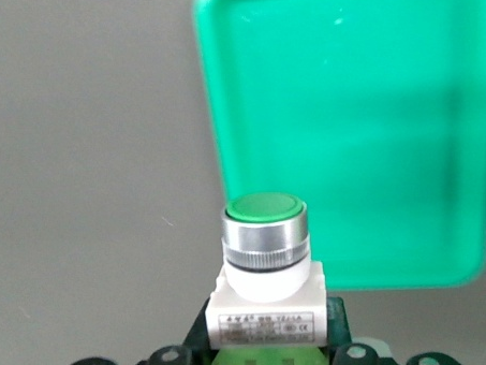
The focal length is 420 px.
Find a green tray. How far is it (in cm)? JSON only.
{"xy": [352, 67], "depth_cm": 40.0}
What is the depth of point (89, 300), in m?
0.553
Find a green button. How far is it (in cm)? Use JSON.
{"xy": [259, 208], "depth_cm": 14.1}
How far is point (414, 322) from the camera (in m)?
0.513
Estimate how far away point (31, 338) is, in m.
0.593
